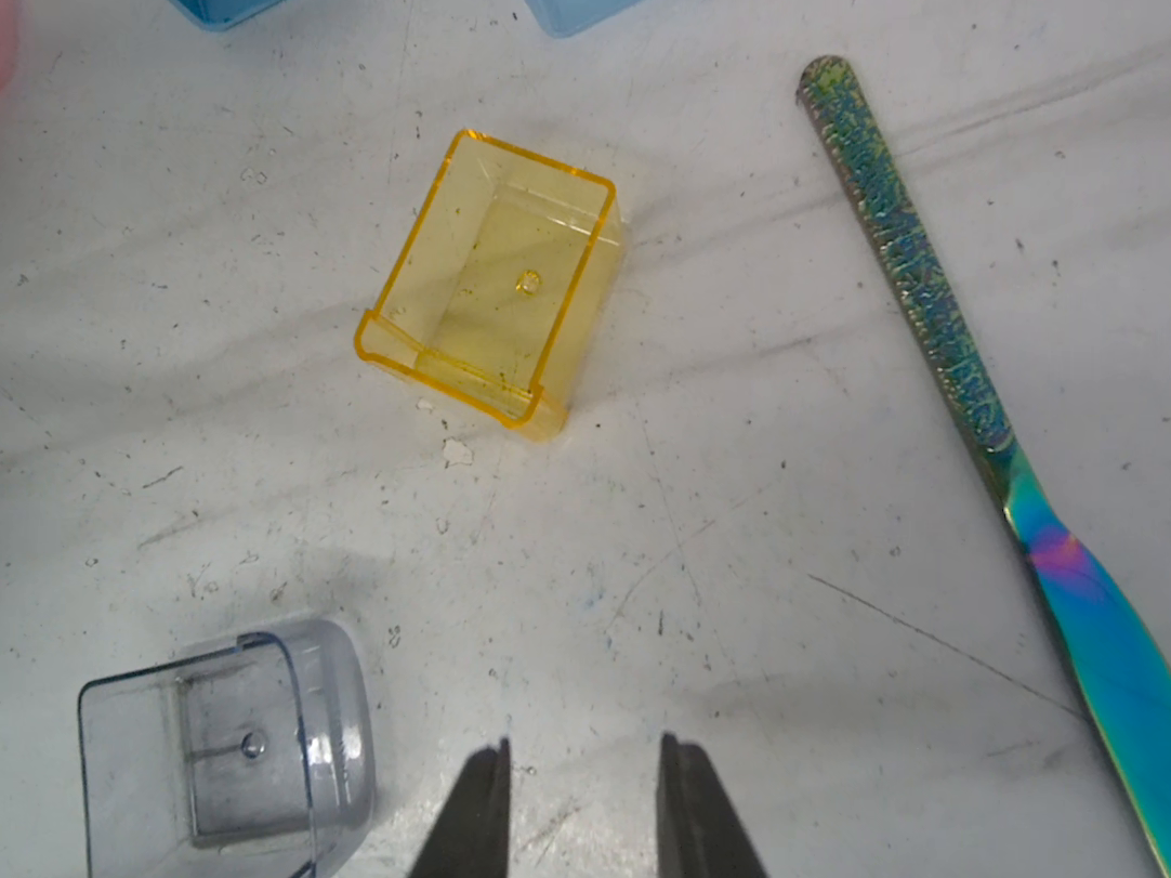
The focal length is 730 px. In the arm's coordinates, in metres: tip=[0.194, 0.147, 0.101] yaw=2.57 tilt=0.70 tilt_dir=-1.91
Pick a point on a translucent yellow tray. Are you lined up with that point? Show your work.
Translucent yellow tray: at (481, 319)
Going straight down, the gripper lands at: (657, 670)
Offset right in the picture ≈ -0.048 m
Offset up in the picture ≈ 0.086 m
Picture right, in the arm's axes = (cos(yaw), sin(yaw)) = (cos(2.57), sin(2.57)) = (-0.841, 0.541)
Picture up, in the arm's axes = (-sin(yaw), cos(yaw)) = (-0.541, -0.841)
Move = offset right × picture right + offset up × picture up = -0.048 × (-0.841, 0.541) + 0.086 × (-0.541, -0.841) = (-0.006, -0.098) m
Goal = tip + move = (0.194, 0.147) + (-0.006, -0.098) = (0.188, 0.049) m
Distance to move = √((-0.006)² + (-0.098)²) = 0.098 m
Lined up (within 0.02 m)? 0.098 ≥ 0.02, so no
